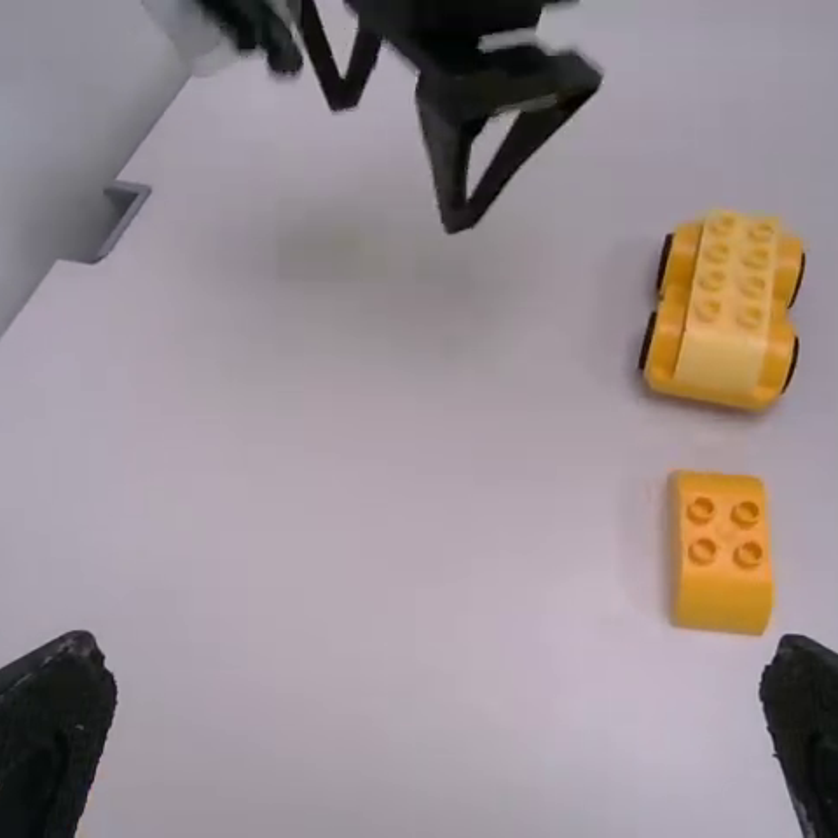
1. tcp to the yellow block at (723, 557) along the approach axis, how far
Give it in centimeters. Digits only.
13.0
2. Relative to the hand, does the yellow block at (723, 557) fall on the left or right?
right
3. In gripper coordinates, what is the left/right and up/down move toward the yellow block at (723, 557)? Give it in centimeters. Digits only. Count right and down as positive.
10.6, 7.9
